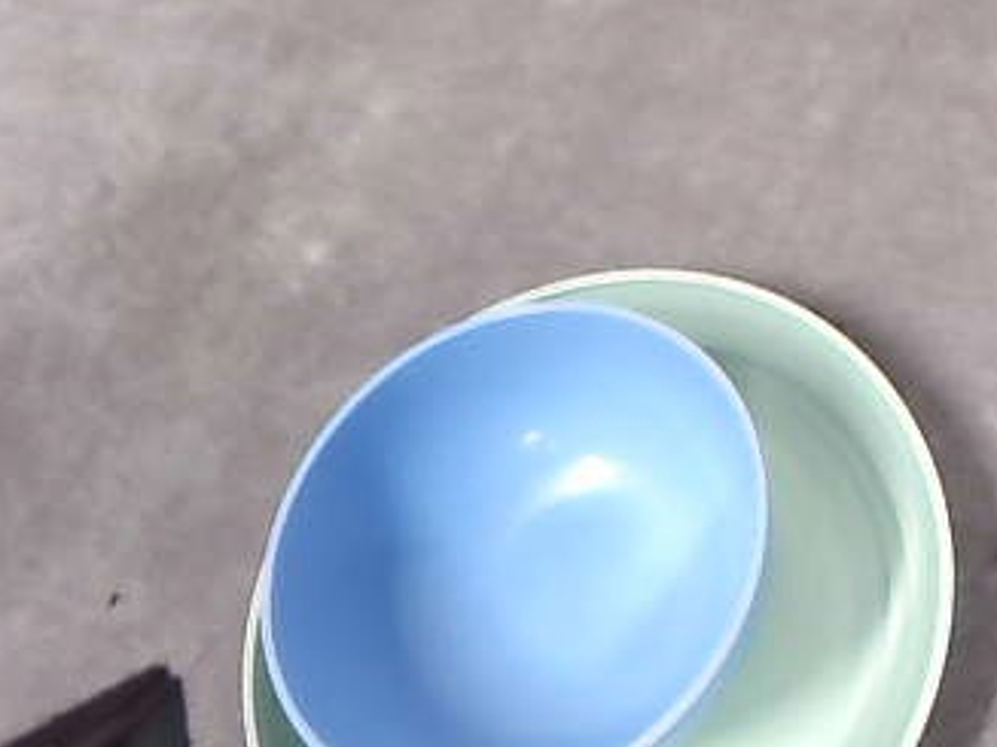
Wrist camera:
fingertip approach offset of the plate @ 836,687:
200 mm
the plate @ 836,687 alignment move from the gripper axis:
Right 41 mm, down 133 mm
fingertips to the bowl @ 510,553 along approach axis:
253 mm
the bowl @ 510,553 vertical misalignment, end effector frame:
Down 122 mm
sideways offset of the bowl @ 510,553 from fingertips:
Left 49 mm
